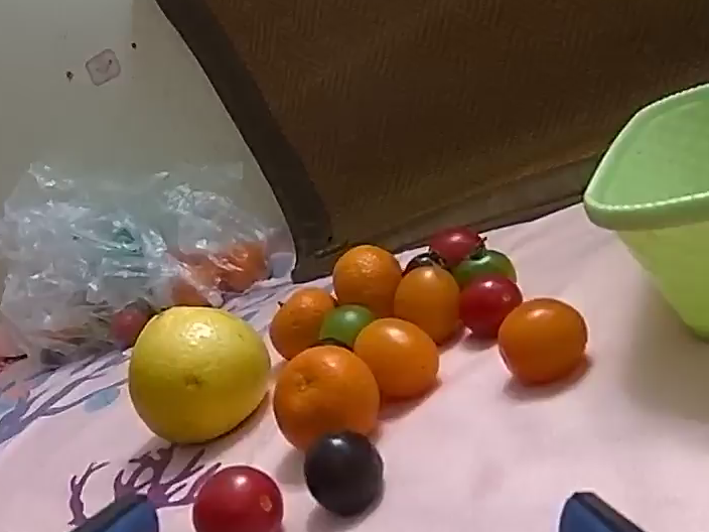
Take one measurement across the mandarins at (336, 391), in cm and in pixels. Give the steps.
True span: about 3.9 cm
Edges: (272, 409), (377, 381)
Span in pixels = sqrt((377 - 272)^2 + (409 - 381)^2) = 109 px
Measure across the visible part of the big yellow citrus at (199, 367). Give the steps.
True span: about 6.0 cm
Edges: (199, 306), (199, 443)
Span in pixels = 443 - 306 = 137 px
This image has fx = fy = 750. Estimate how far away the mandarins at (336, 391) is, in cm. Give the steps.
Distance = focal length * true span / span in pixels = 750 * 3.9 / 109 = 26.8 cm
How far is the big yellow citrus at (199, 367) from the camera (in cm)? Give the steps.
Distance = focal length * true span / span in pixels = 750 * 6.0 / 137 = 32.8 cm
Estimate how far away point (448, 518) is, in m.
0.210
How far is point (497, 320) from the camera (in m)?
0.299
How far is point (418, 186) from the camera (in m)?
0.539
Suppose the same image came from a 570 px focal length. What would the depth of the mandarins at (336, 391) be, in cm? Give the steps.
Distance = focal length * true span / span in pixels = 570 * 3.9 / 109 = 20.4 cm
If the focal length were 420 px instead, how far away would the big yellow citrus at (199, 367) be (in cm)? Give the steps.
Distance = focal length * true span / span in pixels = 420 * 6.0 / 137 = 18.4 cm
